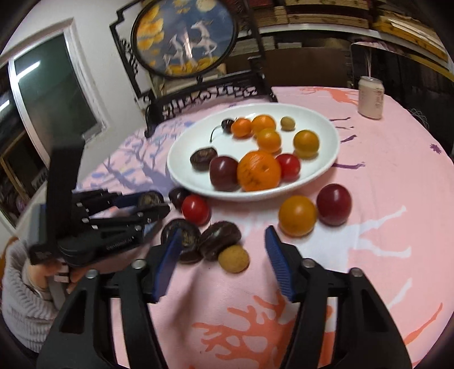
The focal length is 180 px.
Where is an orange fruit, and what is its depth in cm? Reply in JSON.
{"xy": [259, 171], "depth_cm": 16.2}
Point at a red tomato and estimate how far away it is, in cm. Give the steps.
Position in the image: (196, 210)
Opposite edges: (182, 202), (210, 217)
Span in pixels = √((210 − 182)² + (217 − 202)²) = 32 px
Physical span ≈ 3.4 cm
Distance from the camera = focal length × physical span / span in pixels = 180 × 3.4 / 32 = 19.1 cm
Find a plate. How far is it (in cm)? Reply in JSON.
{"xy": [194, 138], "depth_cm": 30.6}
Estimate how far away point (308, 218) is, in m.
0.131
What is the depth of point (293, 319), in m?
0.094
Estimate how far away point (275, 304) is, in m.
0.108
